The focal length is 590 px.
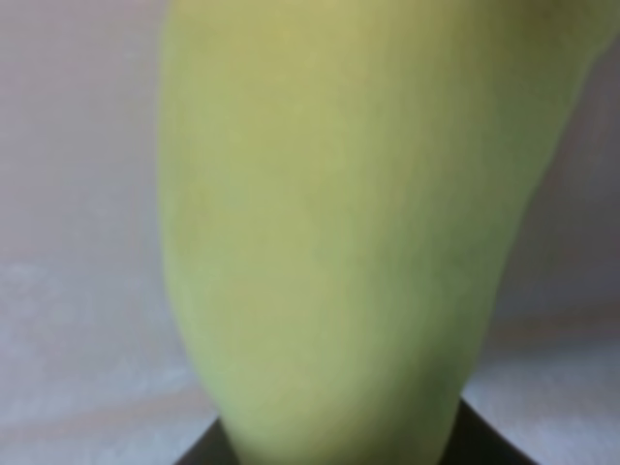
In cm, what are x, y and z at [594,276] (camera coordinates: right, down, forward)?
(7.6, 1.1, 16.2)

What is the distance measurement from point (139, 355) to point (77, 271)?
3.1 cm

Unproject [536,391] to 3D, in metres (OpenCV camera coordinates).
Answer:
(0.067, 0.047, 0.179)

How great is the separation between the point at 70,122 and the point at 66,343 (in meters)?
0.067

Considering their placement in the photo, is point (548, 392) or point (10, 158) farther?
point (548, 392)

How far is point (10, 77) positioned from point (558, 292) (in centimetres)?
15.0

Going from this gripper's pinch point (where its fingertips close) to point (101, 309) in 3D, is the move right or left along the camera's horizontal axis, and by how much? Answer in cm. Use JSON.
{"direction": "left", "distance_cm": 6.4}

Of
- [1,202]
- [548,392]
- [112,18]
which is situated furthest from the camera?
[548,392]

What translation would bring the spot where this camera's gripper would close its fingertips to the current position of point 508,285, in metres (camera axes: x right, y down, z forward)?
(0.050, -0.017, 0.040)

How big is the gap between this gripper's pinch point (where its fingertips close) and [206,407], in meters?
0.074

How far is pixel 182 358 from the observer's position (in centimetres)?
17.4

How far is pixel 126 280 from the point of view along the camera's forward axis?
16.2 centimetres

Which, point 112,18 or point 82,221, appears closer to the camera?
point 112,18

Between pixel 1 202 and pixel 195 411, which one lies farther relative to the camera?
pixel 195 411

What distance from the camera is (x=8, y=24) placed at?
131 millimetres

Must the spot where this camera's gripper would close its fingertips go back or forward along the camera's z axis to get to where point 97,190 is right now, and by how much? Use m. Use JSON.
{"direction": "forward", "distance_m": 0.026}

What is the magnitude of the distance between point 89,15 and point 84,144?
31mm

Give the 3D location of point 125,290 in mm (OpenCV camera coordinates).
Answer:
(-53, 15, 163)

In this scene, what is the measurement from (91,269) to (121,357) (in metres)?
0.030

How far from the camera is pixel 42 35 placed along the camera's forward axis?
0.132 m

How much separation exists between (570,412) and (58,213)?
16.0 cm

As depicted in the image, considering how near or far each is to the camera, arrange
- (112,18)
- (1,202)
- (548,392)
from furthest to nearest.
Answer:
(548,392) > (1,202) > (112,18)

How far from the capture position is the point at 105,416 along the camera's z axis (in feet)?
0.603

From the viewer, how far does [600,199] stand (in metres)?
0.151

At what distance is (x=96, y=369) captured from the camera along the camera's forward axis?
176 mm

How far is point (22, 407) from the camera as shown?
0.182m

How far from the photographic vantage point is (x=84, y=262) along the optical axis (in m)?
0.159
